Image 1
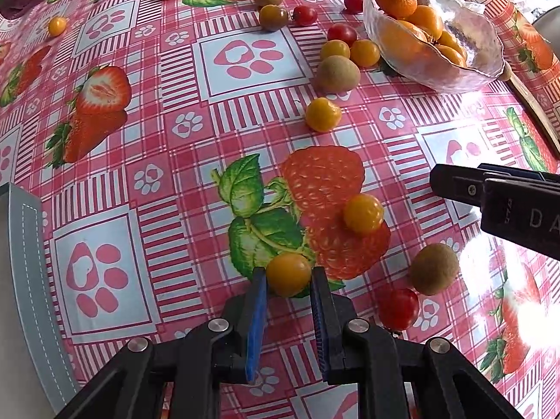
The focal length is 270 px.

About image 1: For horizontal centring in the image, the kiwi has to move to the left.
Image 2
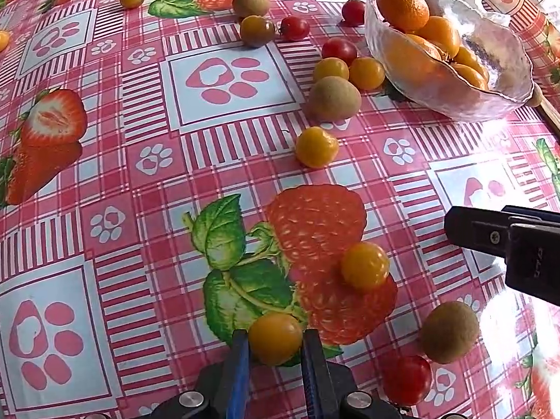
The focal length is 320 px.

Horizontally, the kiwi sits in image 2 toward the right.
